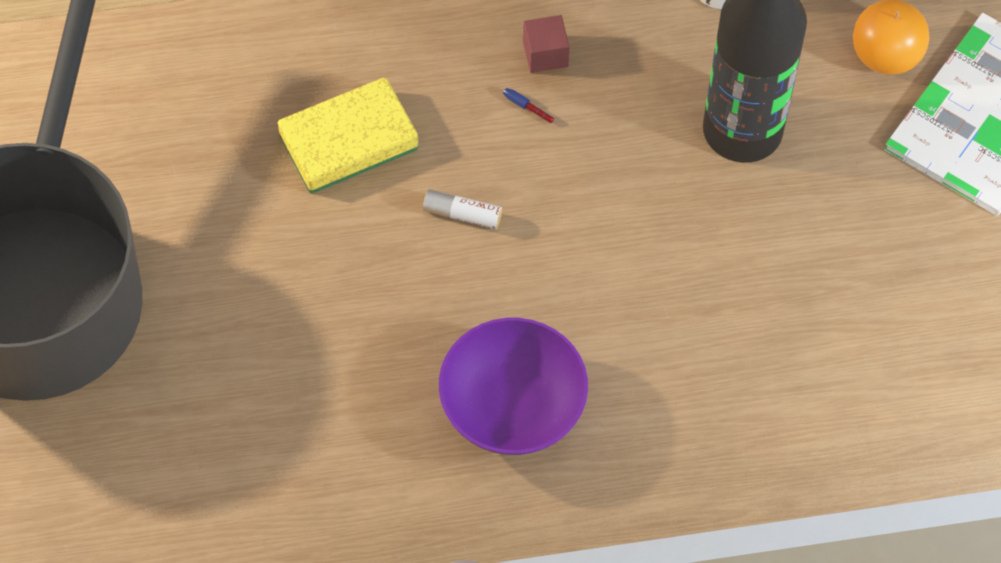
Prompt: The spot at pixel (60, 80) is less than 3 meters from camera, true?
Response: yes

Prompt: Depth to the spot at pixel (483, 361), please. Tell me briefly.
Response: Approximately 2.30 meters.

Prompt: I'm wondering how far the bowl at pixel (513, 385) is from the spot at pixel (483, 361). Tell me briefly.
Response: Just about 0.03 meters.

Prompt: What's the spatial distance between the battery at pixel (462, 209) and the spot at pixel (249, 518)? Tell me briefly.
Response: About 0.35 meters.

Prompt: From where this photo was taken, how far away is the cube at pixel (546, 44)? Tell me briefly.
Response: 2.42 meters or so.

